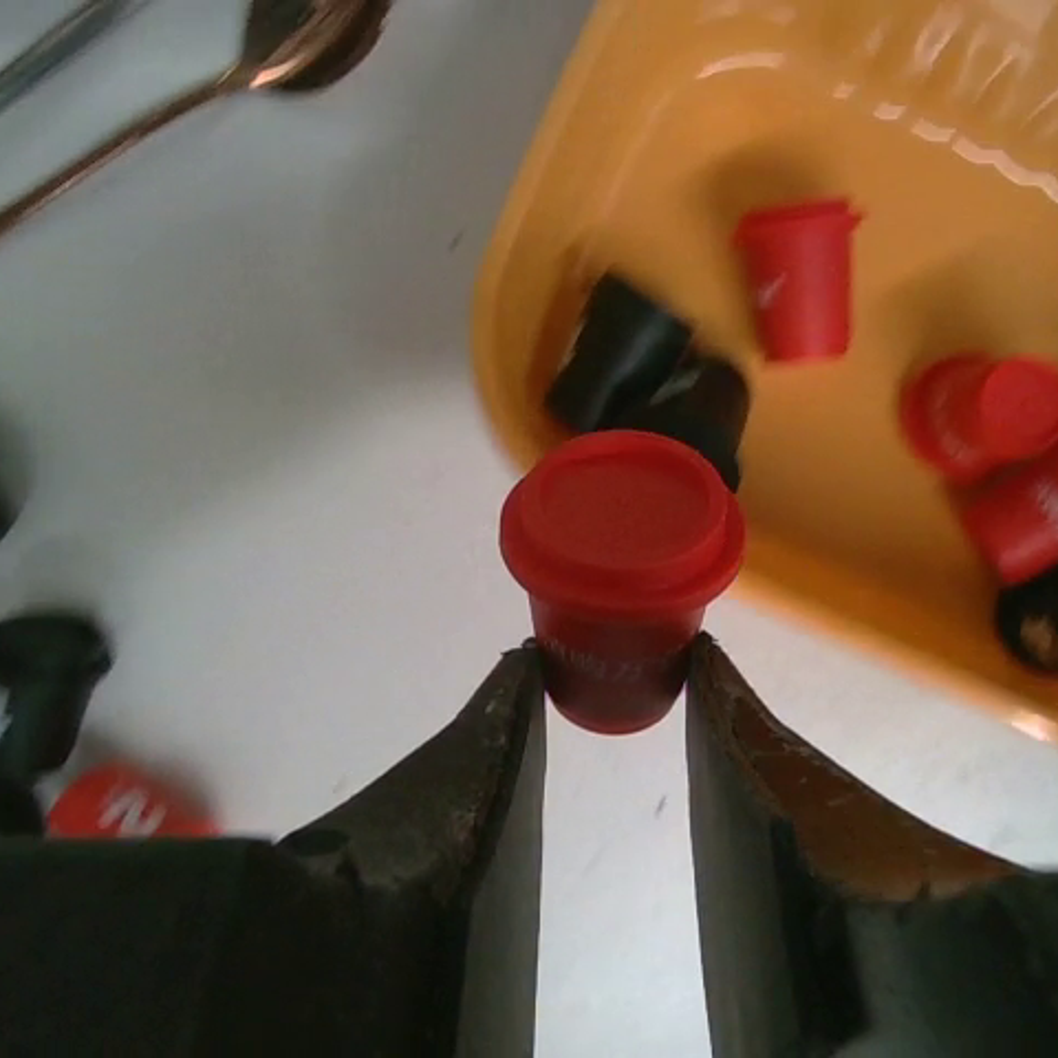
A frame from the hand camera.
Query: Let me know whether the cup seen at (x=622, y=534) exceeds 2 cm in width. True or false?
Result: true
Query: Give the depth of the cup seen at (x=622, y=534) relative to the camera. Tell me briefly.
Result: Depth: 12.2 cm.
